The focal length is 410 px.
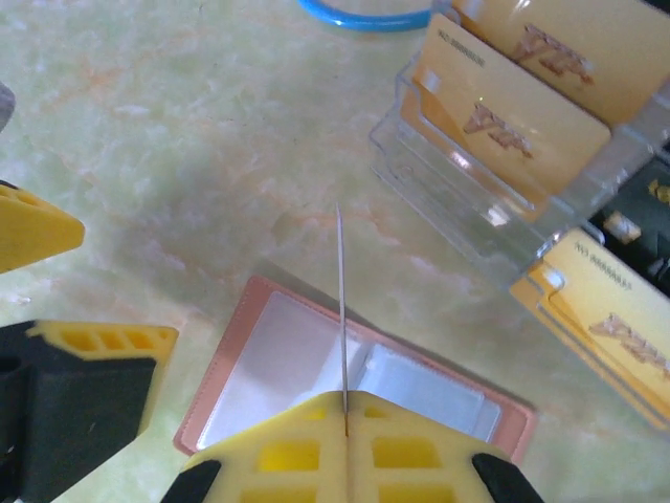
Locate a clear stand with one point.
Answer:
(450, 199)

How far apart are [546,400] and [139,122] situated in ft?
1.008

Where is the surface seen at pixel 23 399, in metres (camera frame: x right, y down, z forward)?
(-0.087, 0.041, 0.112)

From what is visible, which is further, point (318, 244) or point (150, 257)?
point (150, 257)

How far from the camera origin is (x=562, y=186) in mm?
164

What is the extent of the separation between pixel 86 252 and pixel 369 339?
0.206 meters

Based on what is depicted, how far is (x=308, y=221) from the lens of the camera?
241mm

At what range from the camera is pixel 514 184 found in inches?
7.14

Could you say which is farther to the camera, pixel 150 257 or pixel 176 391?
pixel 150 257

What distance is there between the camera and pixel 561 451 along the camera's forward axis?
0.609 feet

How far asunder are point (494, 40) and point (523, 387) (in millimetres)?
155

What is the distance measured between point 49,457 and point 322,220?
162 mm

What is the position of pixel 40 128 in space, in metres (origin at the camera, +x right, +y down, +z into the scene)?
(-0.232, -0.096, 0.314)

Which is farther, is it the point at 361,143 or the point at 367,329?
the point at 361,143

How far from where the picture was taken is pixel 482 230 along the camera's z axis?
215 millimetres

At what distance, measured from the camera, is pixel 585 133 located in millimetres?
149

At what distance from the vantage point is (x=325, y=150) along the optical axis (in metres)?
0.248

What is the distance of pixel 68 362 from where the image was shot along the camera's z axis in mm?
116
